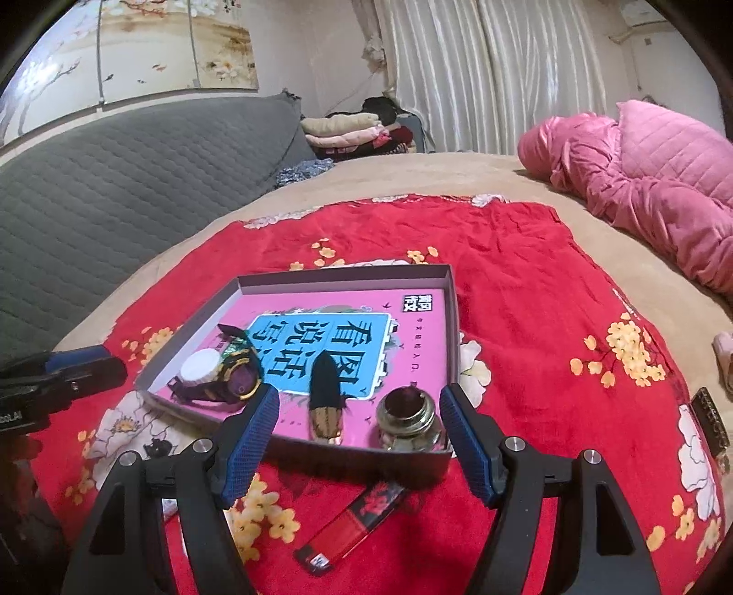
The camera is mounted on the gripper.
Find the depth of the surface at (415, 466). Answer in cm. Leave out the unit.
14.6

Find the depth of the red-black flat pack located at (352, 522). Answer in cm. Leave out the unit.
13.3

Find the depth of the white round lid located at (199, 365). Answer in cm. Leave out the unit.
24.9

